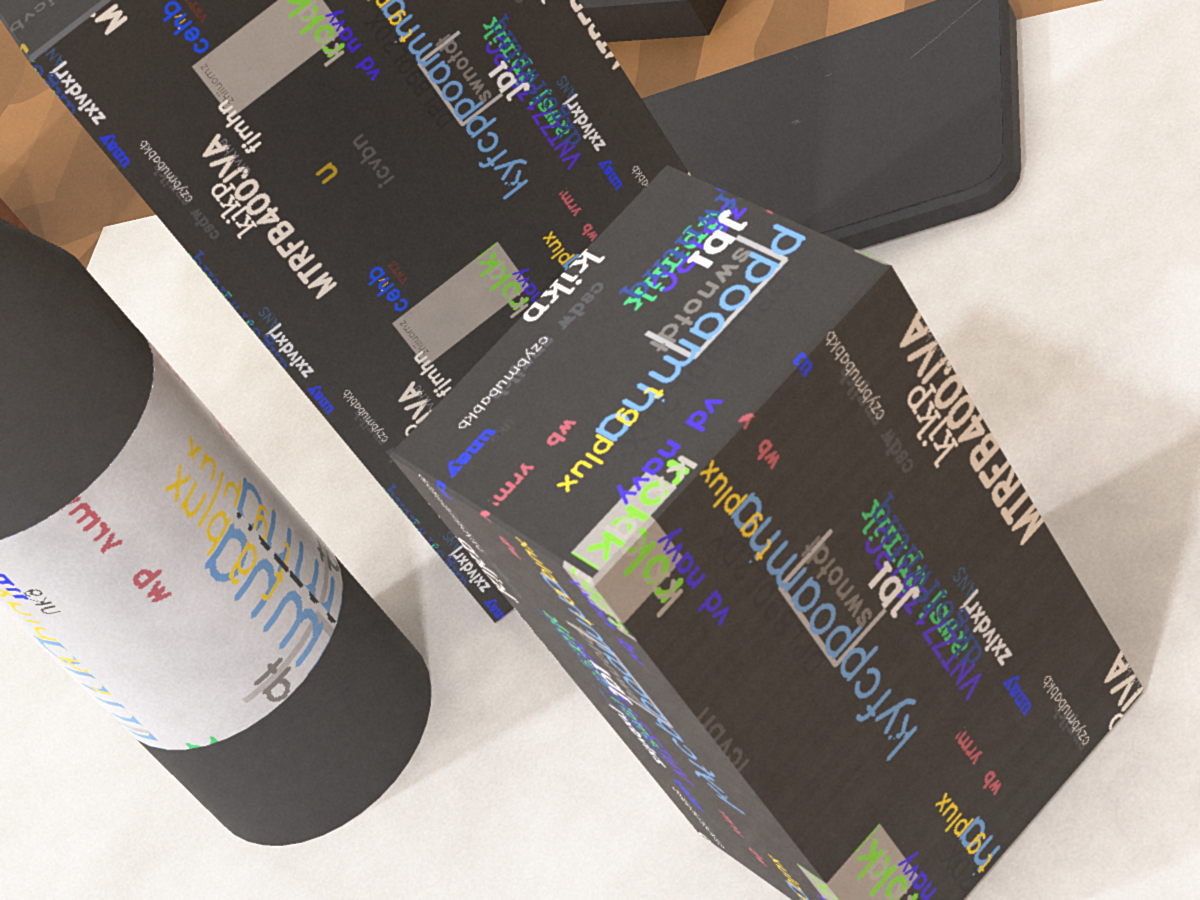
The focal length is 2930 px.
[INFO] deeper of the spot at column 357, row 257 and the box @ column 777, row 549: The spot at column 357, row 257
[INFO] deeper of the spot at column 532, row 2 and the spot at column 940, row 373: The spot at column 532, row 2
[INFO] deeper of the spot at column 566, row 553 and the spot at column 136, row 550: The spot at column 136, row 550
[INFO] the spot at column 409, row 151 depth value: 0.599 meters
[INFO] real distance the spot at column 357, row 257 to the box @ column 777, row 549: 0.146 meters
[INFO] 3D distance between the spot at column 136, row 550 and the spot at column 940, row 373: 0.178 meters
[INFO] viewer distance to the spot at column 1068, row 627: 0.554 meters
